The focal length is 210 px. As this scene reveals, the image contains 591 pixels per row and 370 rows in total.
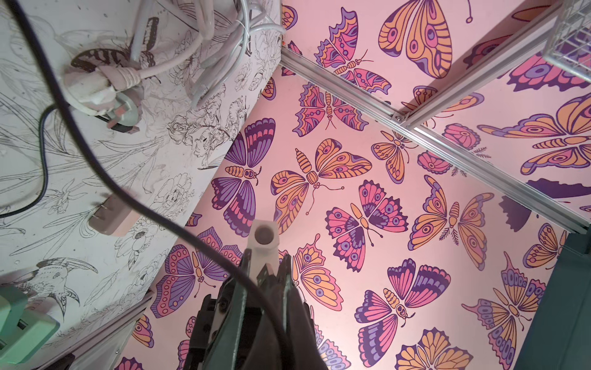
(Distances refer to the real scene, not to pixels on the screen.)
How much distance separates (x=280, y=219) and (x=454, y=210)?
1.647 ft

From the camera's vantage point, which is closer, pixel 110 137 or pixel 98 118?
pixel 98 118

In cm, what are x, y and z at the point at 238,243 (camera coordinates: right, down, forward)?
(-13.2, 16.2, 58.2)

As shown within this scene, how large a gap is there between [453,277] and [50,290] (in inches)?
32.73

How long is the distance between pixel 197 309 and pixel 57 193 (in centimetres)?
47.5

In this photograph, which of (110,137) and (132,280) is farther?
(132,280)

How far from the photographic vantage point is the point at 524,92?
0.379 meters

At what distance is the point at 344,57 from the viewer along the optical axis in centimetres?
52.7

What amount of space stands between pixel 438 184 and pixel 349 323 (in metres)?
0.447

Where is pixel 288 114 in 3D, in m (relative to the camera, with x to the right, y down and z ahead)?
(0.009, -0.188, 0.622)

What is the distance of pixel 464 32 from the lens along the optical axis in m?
0.349

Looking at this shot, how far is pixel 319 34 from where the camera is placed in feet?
1.665

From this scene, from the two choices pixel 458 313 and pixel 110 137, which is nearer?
pixel 110 137

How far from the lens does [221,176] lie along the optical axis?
600 millimetres

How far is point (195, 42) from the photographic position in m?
0.239

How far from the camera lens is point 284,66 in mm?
635

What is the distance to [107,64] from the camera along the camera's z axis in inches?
7.55
